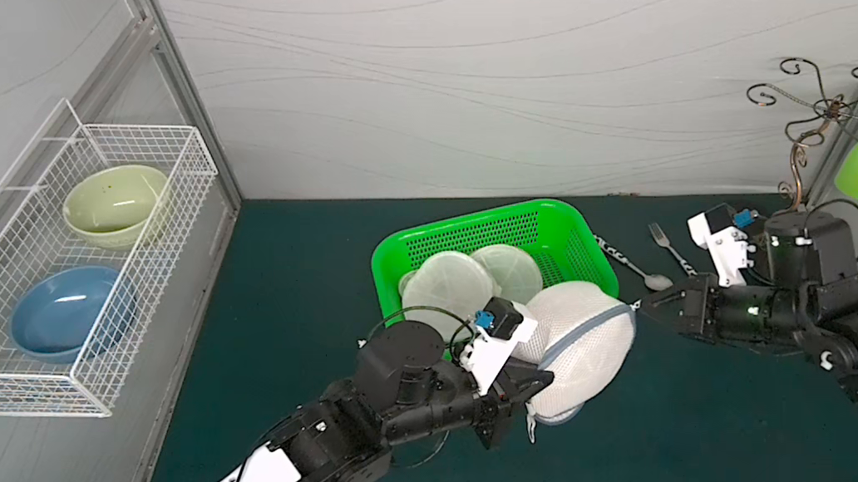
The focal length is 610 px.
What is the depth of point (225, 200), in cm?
123.2
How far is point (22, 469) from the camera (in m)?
0.71
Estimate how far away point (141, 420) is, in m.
0.95
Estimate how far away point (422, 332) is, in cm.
54.9
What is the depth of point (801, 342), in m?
0.53
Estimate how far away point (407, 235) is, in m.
1.05
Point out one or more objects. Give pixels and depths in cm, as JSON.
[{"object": "blue ceramic bowl", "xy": [51, 318], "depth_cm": 65.8}]
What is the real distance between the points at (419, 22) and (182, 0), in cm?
36.9
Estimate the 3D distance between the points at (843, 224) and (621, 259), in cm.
61.8
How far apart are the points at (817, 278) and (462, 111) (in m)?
0.74
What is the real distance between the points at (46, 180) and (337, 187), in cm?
58.1
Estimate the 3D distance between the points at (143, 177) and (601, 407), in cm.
63.0
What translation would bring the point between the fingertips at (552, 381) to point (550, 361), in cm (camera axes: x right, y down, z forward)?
-0.3, -2.4, -1.7
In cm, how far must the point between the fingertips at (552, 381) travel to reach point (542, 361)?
3.2
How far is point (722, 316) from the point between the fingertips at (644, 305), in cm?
11.2
